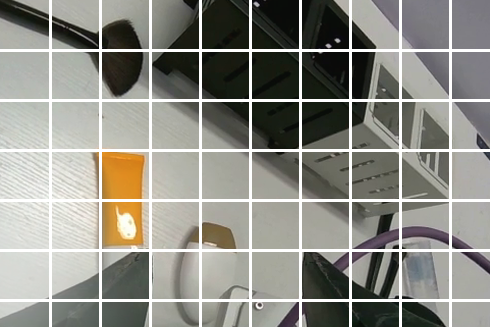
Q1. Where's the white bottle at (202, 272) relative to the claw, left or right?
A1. Left.

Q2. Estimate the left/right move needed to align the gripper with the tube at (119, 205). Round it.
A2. Left by 10cm.

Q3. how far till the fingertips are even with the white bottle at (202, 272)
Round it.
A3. 12cm.

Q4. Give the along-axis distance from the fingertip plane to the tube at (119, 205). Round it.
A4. 15cm.

